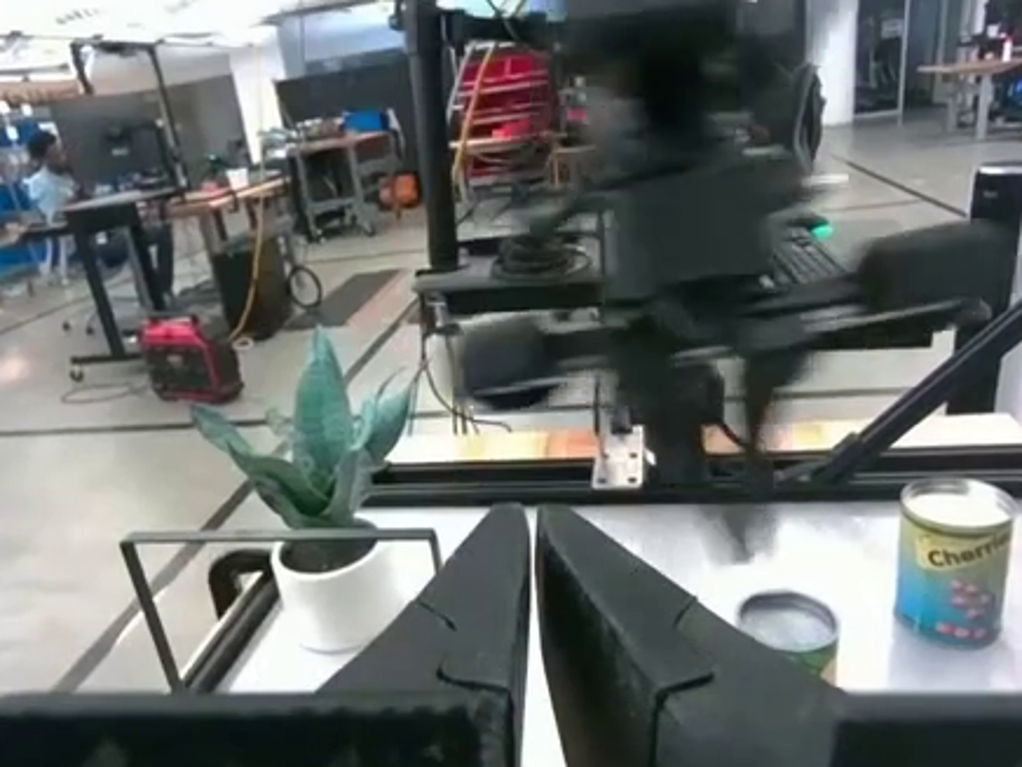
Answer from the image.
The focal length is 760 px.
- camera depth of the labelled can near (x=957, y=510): 51.6 cm.
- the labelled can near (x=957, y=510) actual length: 11.5 cm.
